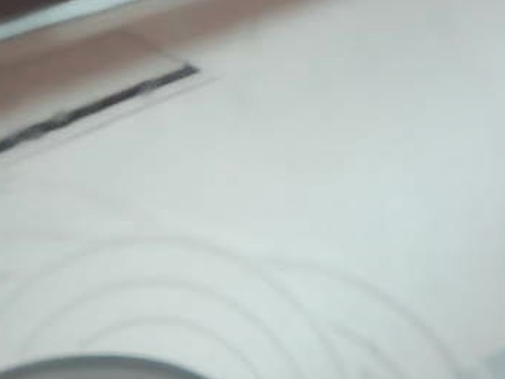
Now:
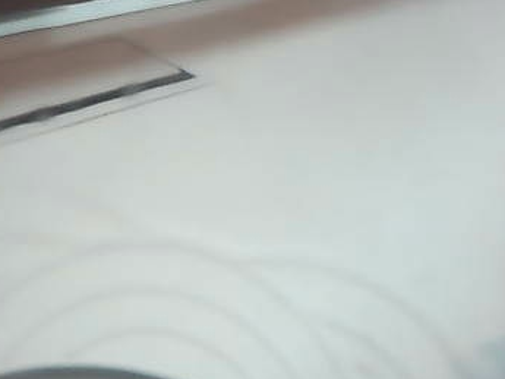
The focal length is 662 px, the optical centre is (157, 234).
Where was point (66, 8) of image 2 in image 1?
[76, 1]
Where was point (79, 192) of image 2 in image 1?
[95, 207]
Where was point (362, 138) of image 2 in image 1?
[370, 131]
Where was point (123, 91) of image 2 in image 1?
[132, 91]
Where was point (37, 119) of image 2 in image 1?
[50, 128]
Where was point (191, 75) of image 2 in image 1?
[198, 69]
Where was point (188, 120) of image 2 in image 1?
[197, 121]
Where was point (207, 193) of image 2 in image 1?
[218, 202]
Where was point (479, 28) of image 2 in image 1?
out of view
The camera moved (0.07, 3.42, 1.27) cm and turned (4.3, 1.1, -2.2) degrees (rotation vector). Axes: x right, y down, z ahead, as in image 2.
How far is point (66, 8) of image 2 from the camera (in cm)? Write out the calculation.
Same point in image 1: (76, 1)
Lens distortion: small
With the camera's turn undone = (76, 1) rotated by (-4.3, -1.1, 2.2) degrees = (73, 52)
Disparity in y = 52 - 8 = 44 px
Pixels from centre = 52 - 234 = -182 px
Depth = (focal length * move down - pixels from centre * move ahead) / disparity = (662 * 3.42 - (-182) * 1.27) / 44 = (2264.04 - (-231.14)) / 44 = 2495.18 / 44 = 56.7 cm
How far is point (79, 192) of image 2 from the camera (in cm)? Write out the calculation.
Same point in image 1: (95, 207)
Lens distortion: small
With the camera's turn undone = (95, 207) rotated by (-4.3, -1.1, 2.2) degrees = (82, 254)
Disparity in y = 254 - 192 = 62 px
Pixels from centre = 254 - 234 = 20 px
Depth = (focal length * move down - pixels from centre * move ahead) / disparity = (662 * 3.42 - 20 * 1.27) / 62 = (2264.04 - 25.4) / 62 = 2238.64 / 62 = 36.1 cm
